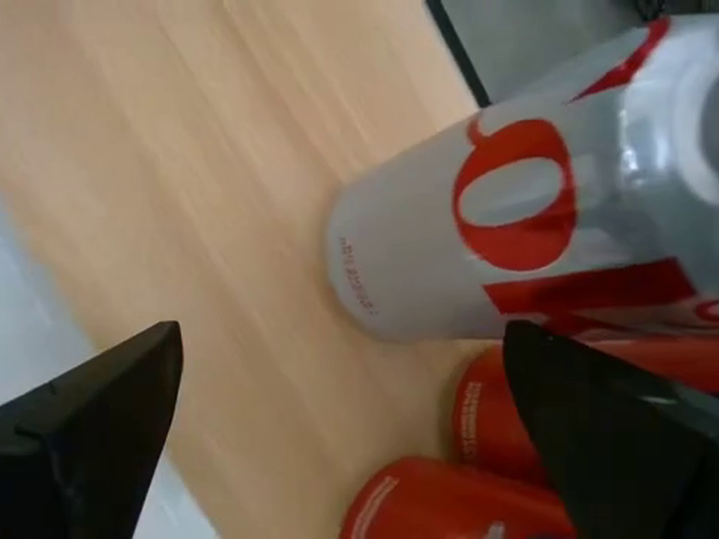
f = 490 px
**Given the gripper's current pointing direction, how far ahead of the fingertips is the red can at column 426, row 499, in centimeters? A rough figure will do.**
2 centimeters from the fingertips.

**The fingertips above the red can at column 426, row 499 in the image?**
Yes.

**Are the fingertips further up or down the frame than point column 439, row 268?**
The fingertips are further down in the frame.

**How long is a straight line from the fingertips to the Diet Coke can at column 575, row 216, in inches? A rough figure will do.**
That's about 2 inches.

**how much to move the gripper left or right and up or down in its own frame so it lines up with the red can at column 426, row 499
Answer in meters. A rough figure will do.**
It's 0.03 meters right and 0.06 meters down in the gripper's frame.

